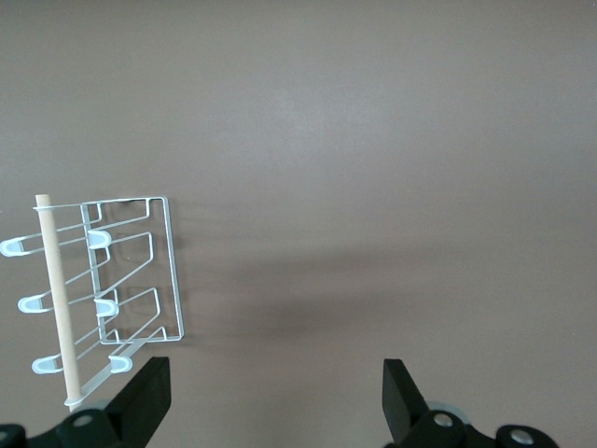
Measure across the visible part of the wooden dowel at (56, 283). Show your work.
Actual size ≈ 23.4 cm
Edge pixels: (42, 194), (75, 399)
Size in pixels = sqrt((75 - 42)^2 + (399 - 194)^2) = 208 px
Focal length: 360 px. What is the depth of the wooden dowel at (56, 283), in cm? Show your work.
Depth = focal length * actual size / size in pixels = 360 * 23.4 / 208 = 40.5 cm
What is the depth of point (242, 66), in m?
0.516
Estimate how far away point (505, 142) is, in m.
0.516
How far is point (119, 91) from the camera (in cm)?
52.8
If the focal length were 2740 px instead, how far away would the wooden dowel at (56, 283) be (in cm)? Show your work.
Depth = focal length * actual size / size in pixels = 2740 * 23.4 / 208 = 308.2 cm
